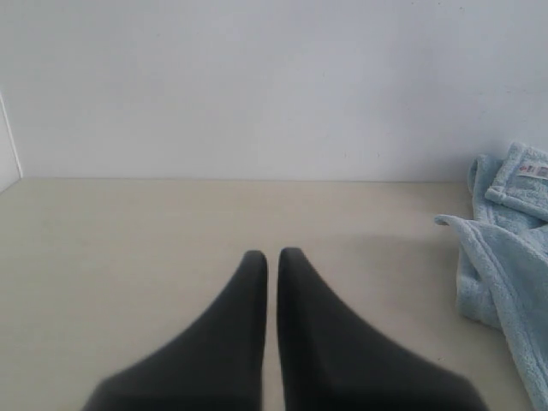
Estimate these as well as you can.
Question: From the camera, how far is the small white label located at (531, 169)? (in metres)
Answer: 0.551

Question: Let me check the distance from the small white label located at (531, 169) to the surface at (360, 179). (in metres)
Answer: 0.221

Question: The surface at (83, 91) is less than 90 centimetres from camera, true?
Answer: yep

